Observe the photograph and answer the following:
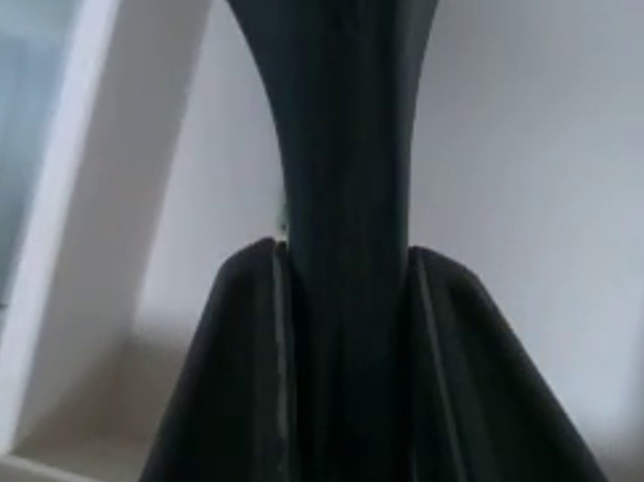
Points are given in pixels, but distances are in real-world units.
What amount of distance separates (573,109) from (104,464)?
1.094 ft

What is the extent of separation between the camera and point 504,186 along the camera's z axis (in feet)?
1.74

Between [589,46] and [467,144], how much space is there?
0.09 meters

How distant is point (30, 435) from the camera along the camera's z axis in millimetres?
431

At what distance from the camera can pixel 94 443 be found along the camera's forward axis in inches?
19.16

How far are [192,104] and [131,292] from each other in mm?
126

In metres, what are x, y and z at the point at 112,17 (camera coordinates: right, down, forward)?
(-0.103, -0.109, 0.426)

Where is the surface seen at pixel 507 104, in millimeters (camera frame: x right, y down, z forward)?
(108, -79, 519)

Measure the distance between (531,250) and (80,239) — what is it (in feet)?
0.87

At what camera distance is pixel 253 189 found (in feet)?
1.81

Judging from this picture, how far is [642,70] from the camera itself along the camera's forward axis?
507 mm

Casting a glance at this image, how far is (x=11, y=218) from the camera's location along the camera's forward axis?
3.276 feet

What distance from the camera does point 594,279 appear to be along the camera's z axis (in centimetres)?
52.8

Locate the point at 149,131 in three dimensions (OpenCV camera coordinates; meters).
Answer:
(-0.100, -0.063, 0.503)

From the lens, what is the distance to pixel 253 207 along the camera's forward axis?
1.803 ft

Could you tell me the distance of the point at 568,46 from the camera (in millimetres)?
503

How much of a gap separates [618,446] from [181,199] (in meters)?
0.30
